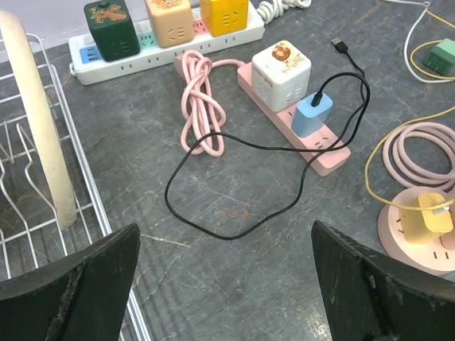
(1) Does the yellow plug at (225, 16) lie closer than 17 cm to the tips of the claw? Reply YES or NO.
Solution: NO.
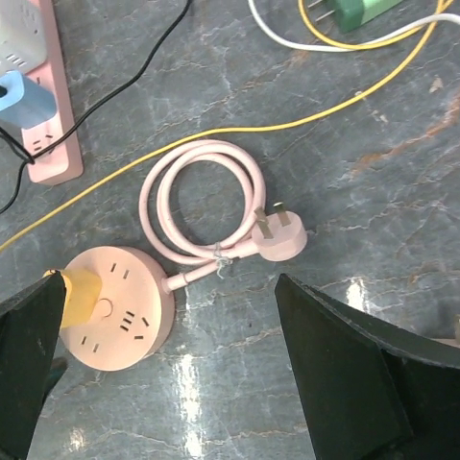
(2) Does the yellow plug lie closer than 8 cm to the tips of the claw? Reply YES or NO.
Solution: NO.
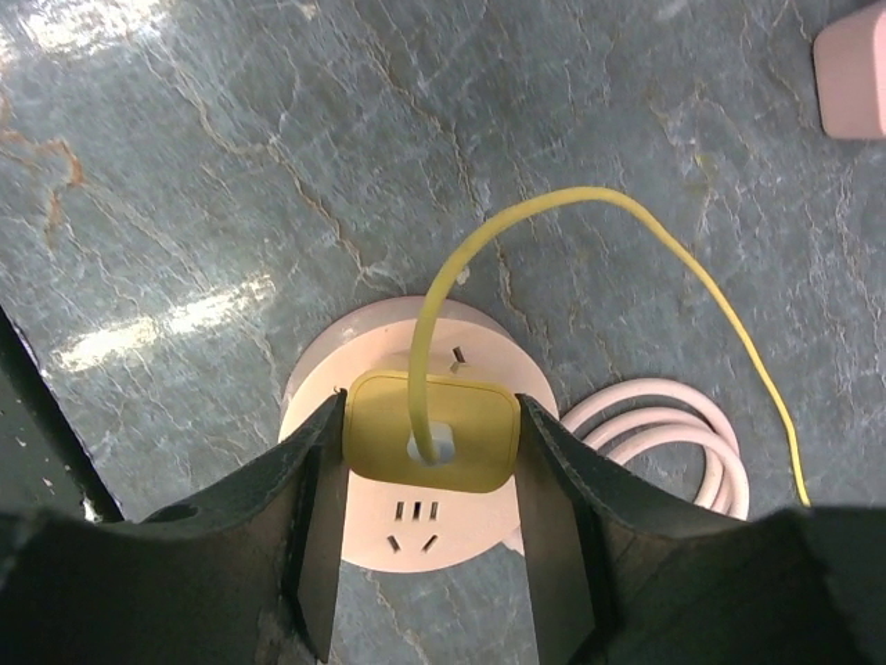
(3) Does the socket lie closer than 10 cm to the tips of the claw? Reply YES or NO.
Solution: YES.
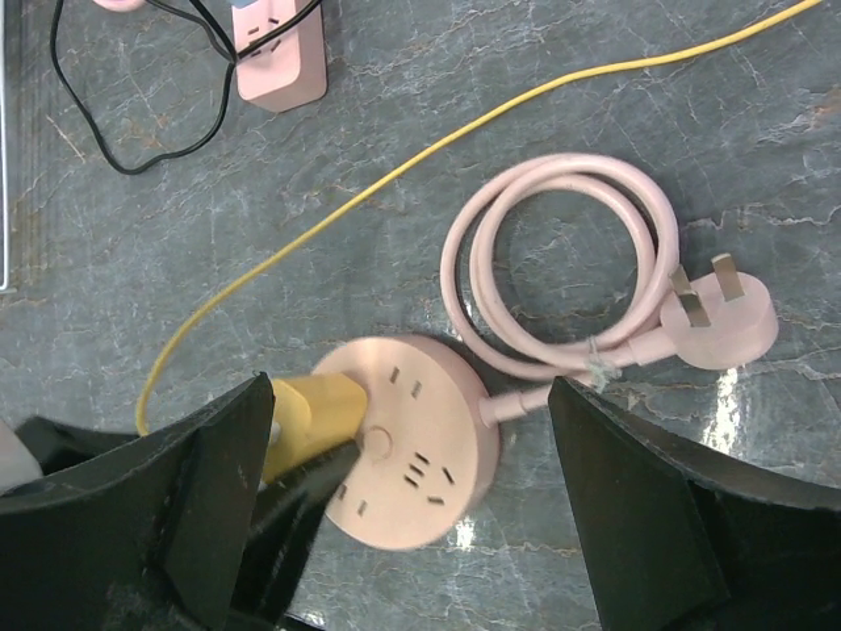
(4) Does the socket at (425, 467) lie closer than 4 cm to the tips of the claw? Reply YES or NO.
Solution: NO.
